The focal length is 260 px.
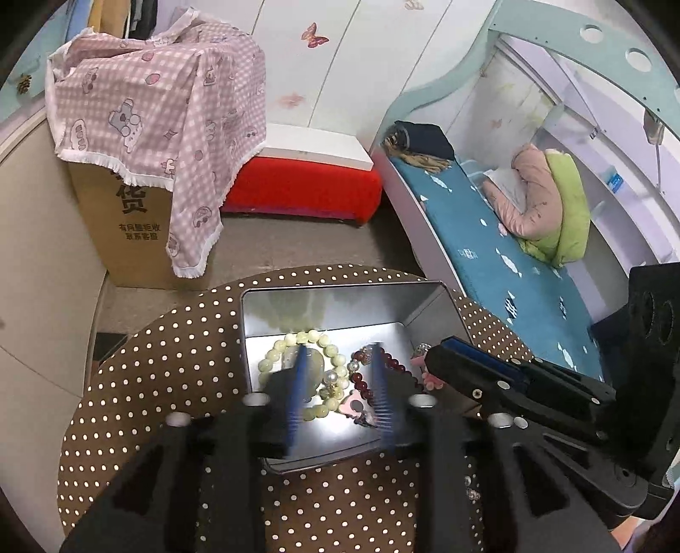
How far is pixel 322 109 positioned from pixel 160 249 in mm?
1021

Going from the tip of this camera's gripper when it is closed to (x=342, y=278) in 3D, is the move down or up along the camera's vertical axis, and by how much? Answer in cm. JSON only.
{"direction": "up", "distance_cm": 4.1}

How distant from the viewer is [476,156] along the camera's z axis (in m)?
1.498

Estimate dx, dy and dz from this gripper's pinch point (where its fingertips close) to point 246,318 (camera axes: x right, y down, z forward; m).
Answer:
(-0.059, -0.014, 0.026)

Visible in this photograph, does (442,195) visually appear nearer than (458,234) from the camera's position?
No

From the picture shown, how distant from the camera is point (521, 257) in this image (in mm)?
1083

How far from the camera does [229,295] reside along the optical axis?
0.202 meters

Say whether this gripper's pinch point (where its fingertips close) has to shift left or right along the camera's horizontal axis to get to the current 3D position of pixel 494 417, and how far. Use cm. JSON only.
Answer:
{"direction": "right", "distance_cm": 5.2}

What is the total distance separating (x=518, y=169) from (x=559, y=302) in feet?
2.554

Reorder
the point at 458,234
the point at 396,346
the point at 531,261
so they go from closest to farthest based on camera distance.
1. the point at 396,346
2. the point at 458,234
3. the point at 531,261

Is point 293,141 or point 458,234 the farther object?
point 293,141

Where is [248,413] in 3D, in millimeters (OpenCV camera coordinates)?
(-28, 39, 70)

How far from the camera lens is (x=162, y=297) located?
33.67 inches

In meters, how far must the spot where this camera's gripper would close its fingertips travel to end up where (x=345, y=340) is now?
0.080

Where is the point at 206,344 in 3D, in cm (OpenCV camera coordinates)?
(-9.9, 4.3, 17.3)

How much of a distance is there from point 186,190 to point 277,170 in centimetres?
60.8

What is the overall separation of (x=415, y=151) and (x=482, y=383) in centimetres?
127.6

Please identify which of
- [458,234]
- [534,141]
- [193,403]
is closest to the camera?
[193,403]

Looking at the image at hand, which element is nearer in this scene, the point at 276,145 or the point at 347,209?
the point at 276,145

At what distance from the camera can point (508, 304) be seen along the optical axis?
0.813m

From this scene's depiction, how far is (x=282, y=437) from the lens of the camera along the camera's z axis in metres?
0.065

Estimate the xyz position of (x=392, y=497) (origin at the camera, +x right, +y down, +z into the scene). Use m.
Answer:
(0.037, 0.156, 0.145)

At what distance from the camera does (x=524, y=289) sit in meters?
0.922

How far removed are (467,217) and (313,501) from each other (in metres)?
1.199

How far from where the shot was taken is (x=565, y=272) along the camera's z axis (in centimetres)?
126.4

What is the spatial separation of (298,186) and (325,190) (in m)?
0.127

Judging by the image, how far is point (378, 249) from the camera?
1390 mm
